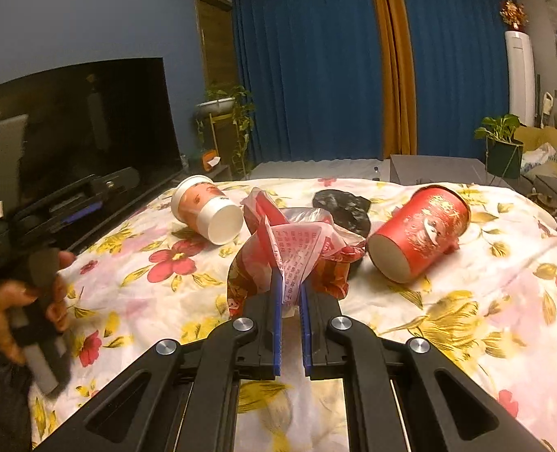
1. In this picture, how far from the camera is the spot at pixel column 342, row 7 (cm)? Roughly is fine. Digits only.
192
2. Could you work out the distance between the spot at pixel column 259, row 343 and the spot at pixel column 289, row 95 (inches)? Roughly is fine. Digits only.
118
